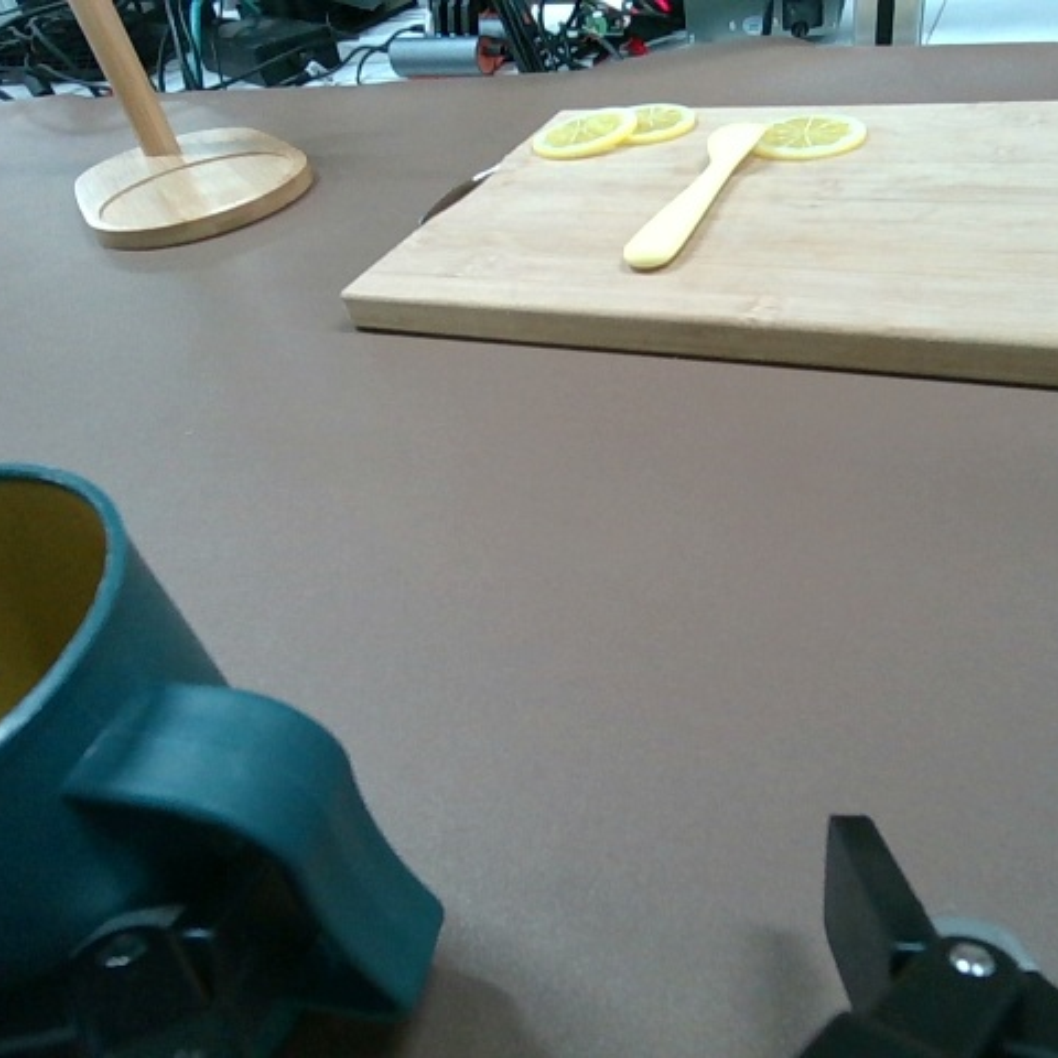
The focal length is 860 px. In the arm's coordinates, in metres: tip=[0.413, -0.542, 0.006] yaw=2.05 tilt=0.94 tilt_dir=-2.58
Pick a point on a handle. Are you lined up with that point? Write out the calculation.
Handle: at (250, 825)
Where the gripper would land if lowered vertically: (589, 895)
Error right in the image ≈ -0.027 m
Error up in the image ≈ -0.029 m, ignoring height (the point only appears above the landing spot because of the viewpoint)
Image right, in the arm's axes = (cos(yaw), sin(yaw)) = (cos(2.05), sin(2.05)) = (-0.461, 0.887)
Image up, in the arm's axes = (-sin(yaw), cos(yaw)) = (-0.887, -0.461)
Move = error right · image right + error up · image up = -0.027 · (-0.461, 0.887) + (-0.029) · (-0.887, -0.461) = (0.038, -0.011) m
Goal = tip + move = (0.413, -0.542) + (0.038, -0.011) = (0.451, -0.553) m
Distance to move = √(0.038² + (-0.011)²) = 0.040 m
Lined up (within 0.02 m)? 0.040 ≥ 0.02, so no
